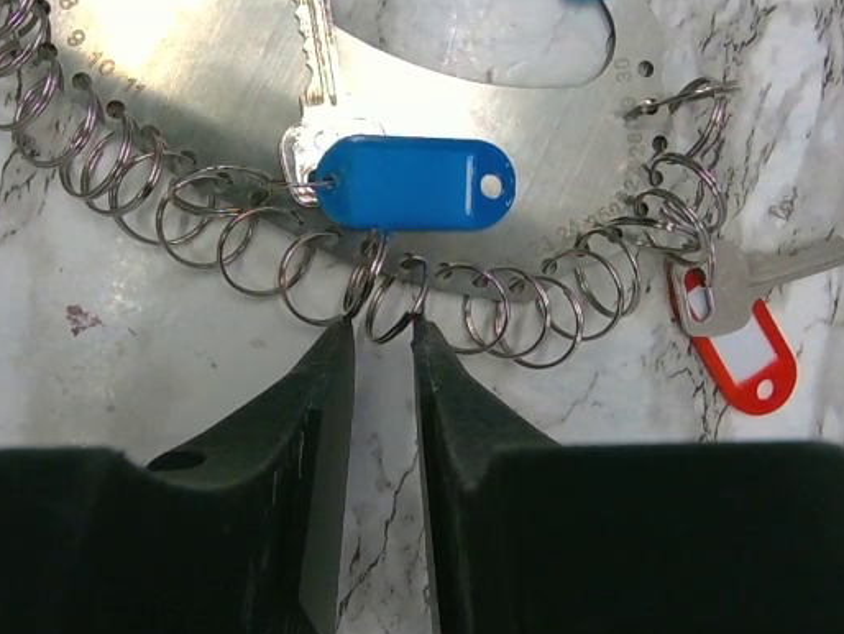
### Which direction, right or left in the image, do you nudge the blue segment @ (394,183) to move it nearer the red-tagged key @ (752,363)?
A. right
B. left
A.

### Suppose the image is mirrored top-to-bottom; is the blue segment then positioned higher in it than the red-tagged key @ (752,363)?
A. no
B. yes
A.

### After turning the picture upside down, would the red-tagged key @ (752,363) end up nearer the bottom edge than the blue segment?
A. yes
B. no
B.

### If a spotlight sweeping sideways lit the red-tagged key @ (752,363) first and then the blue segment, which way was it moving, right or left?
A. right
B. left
B.

